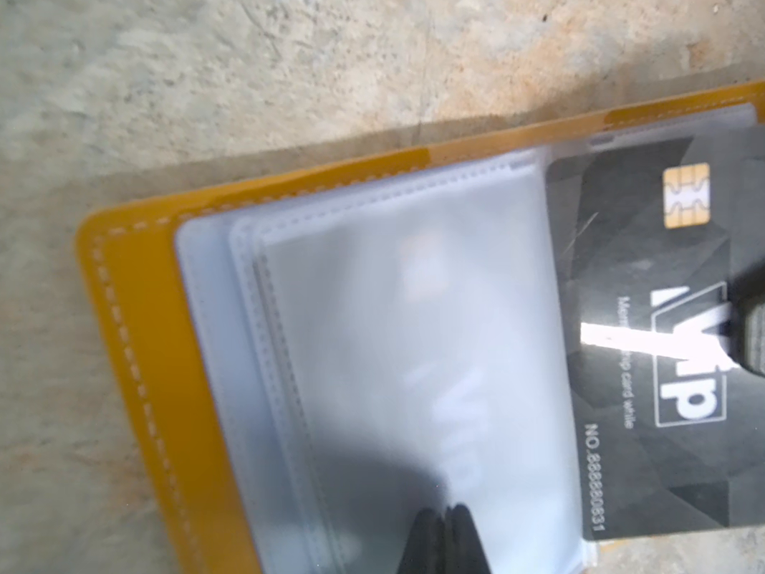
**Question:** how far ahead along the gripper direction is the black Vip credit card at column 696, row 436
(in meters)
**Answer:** 0.016

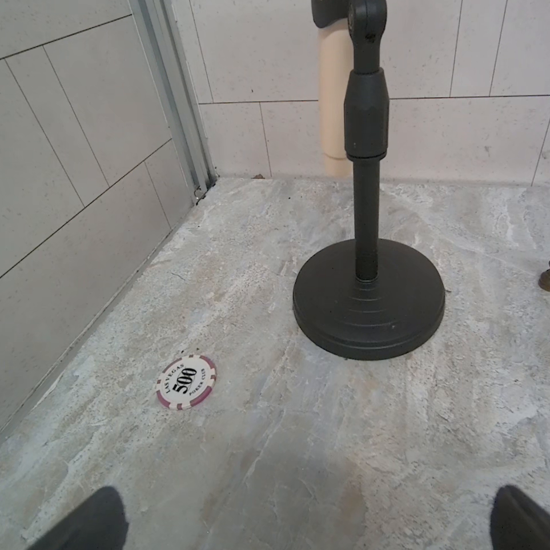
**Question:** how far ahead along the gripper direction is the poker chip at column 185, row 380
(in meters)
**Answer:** 0.140

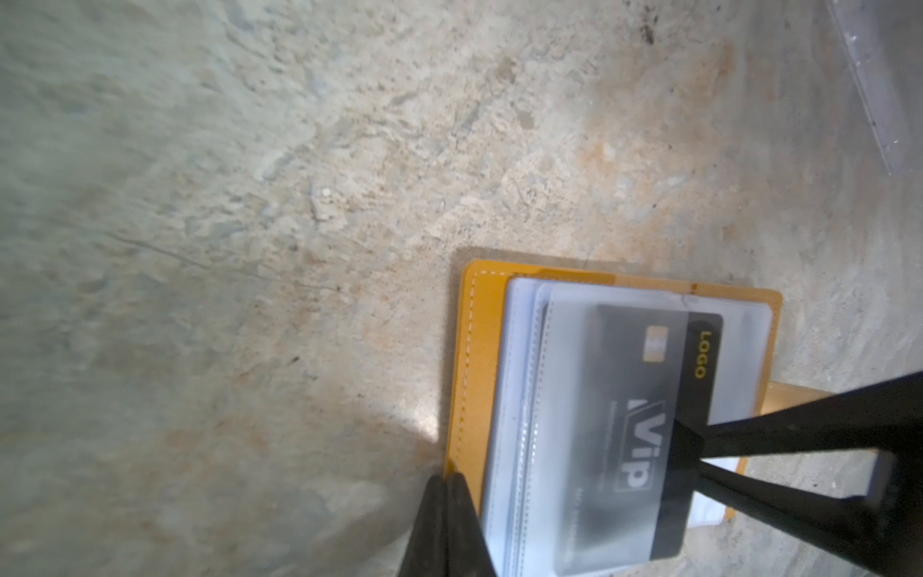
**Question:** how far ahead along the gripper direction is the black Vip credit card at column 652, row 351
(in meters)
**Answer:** 0.024

